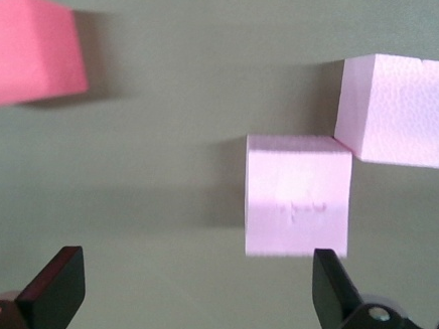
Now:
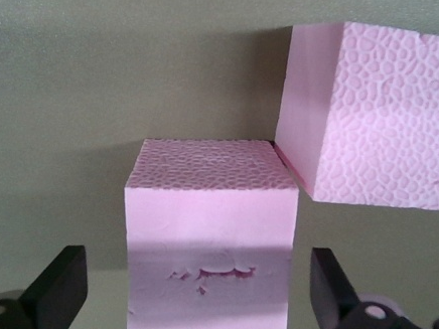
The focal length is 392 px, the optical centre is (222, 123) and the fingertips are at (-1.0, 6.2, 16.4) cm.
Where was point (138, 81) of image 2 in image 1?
[244, 97]
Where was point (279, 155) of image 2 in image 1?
[337, 141]
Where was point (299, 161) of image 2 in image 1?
[351, 140]
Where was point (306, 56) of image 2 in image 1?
[353, 77]
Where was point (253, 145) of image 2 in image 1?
[319, 137]
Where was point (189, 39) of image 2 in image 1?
[277, 69]
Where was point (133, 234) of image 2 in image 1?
[252, 181]
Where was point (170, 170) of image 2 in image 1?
[271, 146]
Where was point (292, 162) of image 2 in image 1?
[346, 143]
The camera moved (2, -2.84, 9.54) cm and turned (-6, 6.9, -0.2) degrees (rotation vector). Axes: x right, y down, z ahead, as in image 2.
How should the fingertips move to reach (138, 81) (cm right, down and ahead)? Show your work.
Match in image 1: (244, 97)
Lens distortion: small
With the camera's turn undone = (244, 97) rotated by (6, -6.9, 0.2) degrees = (197, 55)
Shift in x = 197 - 138 = 59 px
Pixels from centre = 197 - 222 = -25 px
Depth = (focal length * move right - pixels from centre * move ahead) / shift = (392 * 2 - (-25) * 9.54) / 59 = (784 - (-238.5)) / 59 = 1022.5 / 59 = 17.3 cm
Right of the camera = (x - centre x) * depth / focal length = (138 - 222) * 17.3 / 392 = -3.7 cm
Down from the camera = (y - centre y) * depth / focal length = (81 - 123) * 17.3 / 392 = -1.9 cm
From the fingertips = (right, down, depth) - fingertips = (-3.7, -1.9, 17.3) - (-1.0, 6.2, 16.4) = (-2.7, -8.1, 0.9) cm
If I closed now, would that point be between the fingertips? no
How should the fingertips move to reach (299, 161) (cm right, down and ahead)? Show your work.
Match in image 1: (351, 140)
Lens distortion: small
With the camera's turn undone = (351, 140) rotated by (6, -6.9, 0.2) degrees = (301, 99)
Shift in y = 99 - 161 = -62 px
Pixels from centre = 99 - 123 = -24 px
Depth = (focal length * move down - pixels from centre * move ahead) / shift = (392 * (-2.84) - (-24) * 9.54) / (-62) = (-1113.28 - (-228.96)) / (-62) = -884.32 / (-62) = 14.3 cm
Right of the camera = (x - centre x) * depth / focal length = (299 - 222) * 14.3 / 392 = 2.8 cm
Down from the camera = (y - centre y) * depth / focal length = (161 - 123) * 14.3 / 392 = 1.4 cm
From the fingertips = (right, down, depth) - fingertips = (2.8, 1.4, 14.3) - (-1.0, 6.2, 16.4) = (3.8, -4.8, -2.1) cm
If I closed now, would that point be between the fingertips? no
